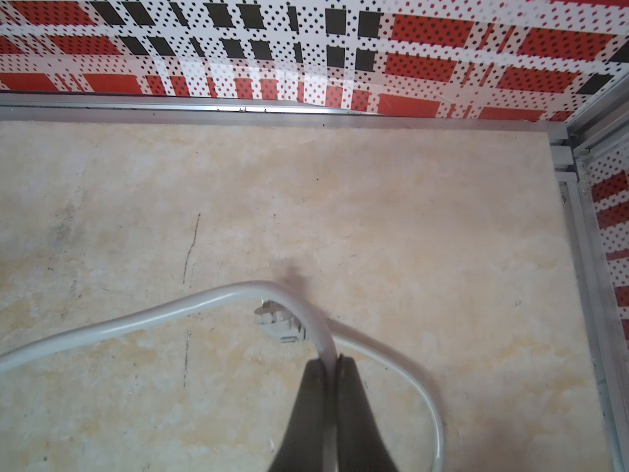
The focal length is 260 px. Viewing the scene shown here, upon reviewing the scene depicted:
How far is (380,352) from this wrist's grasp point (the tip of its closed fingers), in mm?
149

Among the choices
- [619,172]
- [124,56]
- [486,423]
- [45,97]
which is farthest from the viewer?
[45,97]

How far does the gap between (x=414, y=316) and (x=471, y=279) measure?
0.206ft

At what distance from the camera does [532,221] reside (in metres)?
0.244

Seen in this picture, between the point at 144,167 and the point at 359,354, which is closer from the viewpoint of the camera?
the point at 359,354

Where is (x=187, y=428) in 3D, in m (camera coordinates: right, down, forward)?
(-0.104, 0.148, 0.226)

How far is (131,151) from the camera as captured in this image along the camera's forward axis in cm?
30.0

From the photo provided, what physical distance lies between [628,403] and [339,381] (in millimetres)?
351

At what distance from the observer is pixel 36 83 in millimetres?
358

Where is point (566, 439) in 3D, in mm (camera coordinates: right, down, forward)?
(199, 150, 199)

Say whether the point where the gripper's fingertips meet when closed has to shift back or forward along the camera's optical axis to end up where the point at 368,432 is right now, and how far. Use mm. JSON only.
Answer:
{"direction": "back", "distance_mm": 32}

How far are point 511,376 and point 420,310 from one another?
86mm

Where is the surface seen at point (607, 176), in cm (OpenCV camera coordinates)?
(32.6, -6.1, 27.4)

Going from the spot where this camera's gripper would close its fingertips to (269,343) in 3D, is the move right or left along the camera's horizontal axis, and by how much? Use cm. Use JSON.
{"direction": "left", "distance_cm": 4.4}

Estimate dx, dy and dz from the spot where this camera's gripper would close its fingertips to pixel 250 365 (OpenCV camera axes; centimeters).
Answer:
(-6.1, 5.5, 13.8)

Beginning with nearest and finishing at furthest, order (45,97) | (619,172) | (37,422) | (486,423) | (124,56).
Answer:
(486,423)
(37,422)
(619,172)
(124,56)
(45,97)

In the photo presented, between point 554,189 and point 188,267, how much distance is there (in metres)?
0.366

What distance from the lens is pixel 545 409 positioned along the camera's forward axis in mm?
206

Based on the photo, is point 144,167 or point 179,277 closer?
point 179,277

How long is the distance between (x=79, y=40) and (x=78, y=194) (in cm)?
15.6

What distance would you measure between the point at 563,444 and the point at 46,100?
63.4cm

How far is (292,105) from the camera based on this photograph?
315mm

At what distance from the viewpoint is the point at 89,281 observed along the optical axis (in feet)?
0.872

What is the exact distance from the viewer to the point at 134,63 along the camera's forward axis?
31.9 centimetres

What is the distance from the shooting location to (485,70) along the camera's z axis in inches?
9.92

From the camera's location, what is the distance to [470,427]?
0.208 meters

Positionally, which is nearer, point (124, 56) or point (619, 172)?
point (619, 172)
